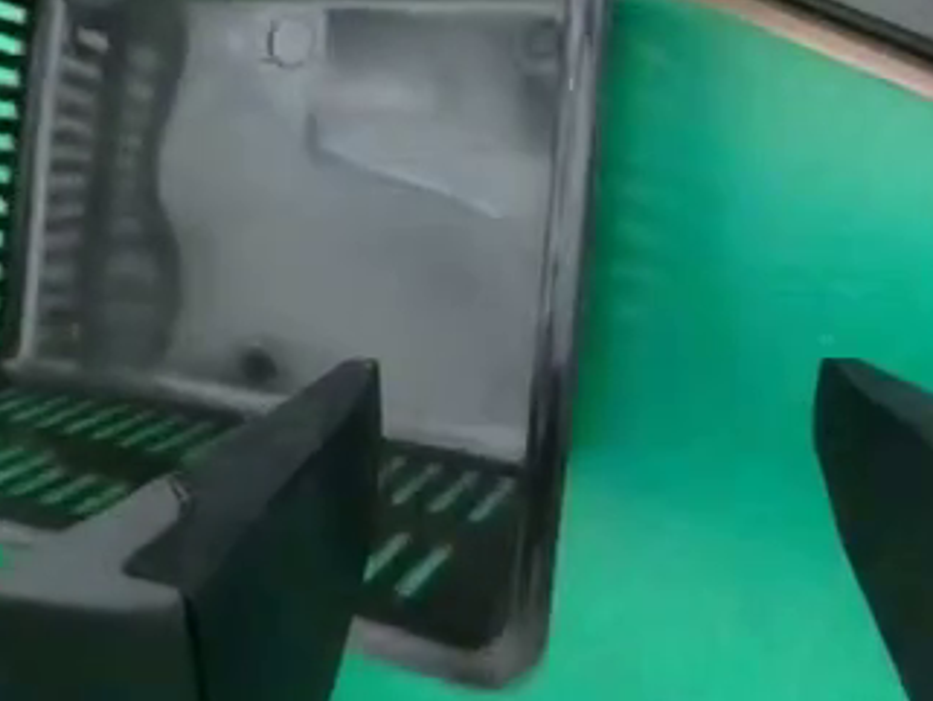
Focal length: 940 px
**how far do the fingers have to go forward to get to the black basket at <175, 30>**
Approximately 0.104 metres

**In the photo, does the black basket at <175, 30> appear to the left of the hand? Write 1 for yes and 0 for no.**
1

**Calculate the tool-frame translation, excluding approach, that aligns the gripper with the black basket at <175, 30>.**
Left 0.080 metres, up 0.027 metres

